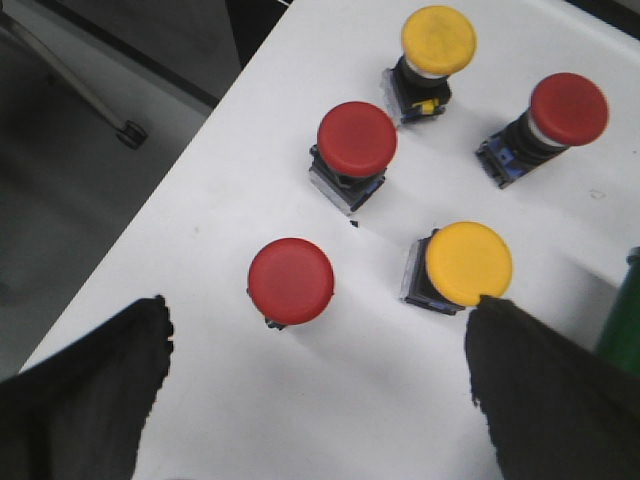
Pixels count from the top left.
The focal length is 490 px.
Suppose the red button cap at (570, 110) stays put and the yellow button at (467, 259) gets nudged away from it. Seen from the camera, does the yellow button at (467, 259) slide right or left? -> left
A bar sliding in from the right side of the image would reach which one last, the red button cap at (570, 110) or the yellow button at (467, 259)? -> the yellow button
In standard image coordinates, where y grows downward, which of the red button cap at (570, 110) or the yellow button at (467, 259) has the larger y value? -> the yellow button
